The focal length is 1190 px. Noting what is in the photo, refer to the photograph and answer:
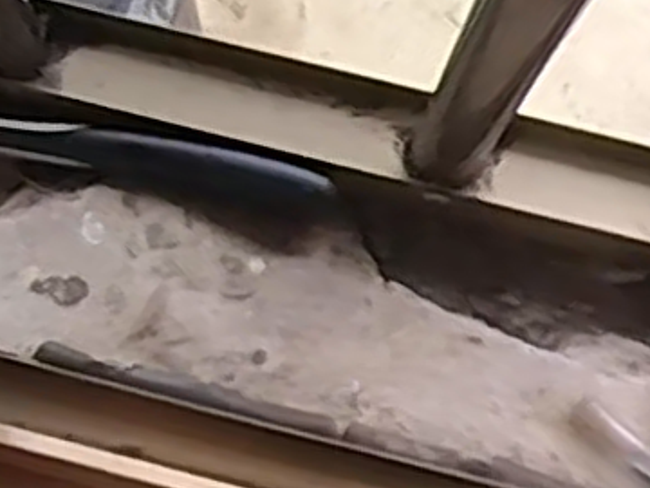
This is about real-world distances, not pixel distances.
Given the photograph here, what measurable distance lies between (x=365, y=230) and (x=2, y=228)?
0.097 meters

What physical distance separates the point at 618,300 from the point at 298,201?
94mm

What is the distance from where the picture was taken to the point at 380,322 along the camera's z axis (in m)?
0.314

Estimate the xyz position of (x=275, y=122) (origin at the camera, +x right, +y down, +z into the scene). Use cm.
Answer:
(-1.3, -3.3, 32.1)

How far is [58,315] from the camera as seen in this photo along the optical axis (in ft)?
1.017

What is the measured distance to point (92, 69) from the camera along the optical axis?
32.6cm

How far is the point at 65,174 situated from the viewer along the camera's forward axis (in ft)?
1.049

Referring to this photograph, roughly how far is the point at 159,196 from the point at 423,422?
0.300ft

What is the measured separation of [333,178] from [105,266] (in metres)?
0.065

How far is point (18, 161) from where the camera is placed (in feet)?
1.054

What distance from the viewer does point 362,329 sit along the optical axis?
31.3 cm

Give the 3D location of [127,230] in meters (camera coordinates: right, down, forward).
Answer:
(-0.053, -0.004, 0.316)

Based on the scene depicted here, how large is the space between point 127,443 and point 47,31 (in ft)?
0.376

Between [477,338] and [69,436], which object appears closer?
[69,436]

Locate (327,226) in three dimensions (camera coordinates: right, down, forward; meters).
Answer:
(0.001, -0.005, 0.312)

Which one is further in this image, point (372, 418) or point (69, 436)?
point (372, 418)

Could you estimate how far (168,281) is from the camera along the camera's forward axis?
0.314m

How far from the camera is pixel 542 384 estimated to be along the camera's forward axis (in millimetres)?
310

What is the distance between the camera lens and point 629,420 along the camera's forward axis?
0.309 m

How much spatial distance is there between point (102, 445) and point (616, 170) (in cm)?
15.3
